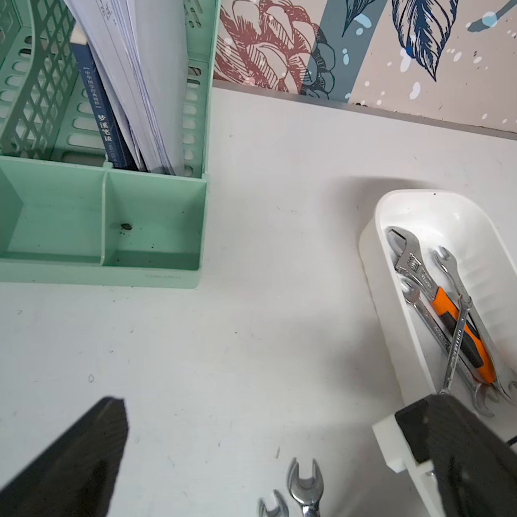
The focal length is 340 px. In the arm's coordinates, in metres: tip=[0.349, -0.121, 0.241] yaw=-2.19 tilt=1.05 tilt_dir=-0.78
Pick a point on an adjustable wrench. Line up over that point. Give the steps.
Adjustable wrench: pixel (409, 258)
Spot straight below the gripper: (204, 433)
Gap right in the image ≈ 0.231 m
Gap up in the image ≈ 0.176 m
Image right, in the arm's axes = (cos(yaw), sin(yaw)) = (cos(-2.19), sin(-2.19)) = (-0.580, -0.814)
Image up, in the arm's axes = (-sin(yaw), cos(yaw)) = (0.814, -0.580)
Move = gap right · image right + gap up · image up = 0.231 · (-0.580, -0.814) + 0.176 · (0.814, -0.580) = (0.009, -0.290) m
New position = tip + move = (0.349, -0.121) + (0.009, -0.290) = (0.358, -0.411) m
Length of the move = √(0.009² + (-0.290)²) = 0.290 m
Lined up already (within 0.02 m)? 0.290 ≥ 0.02, so no
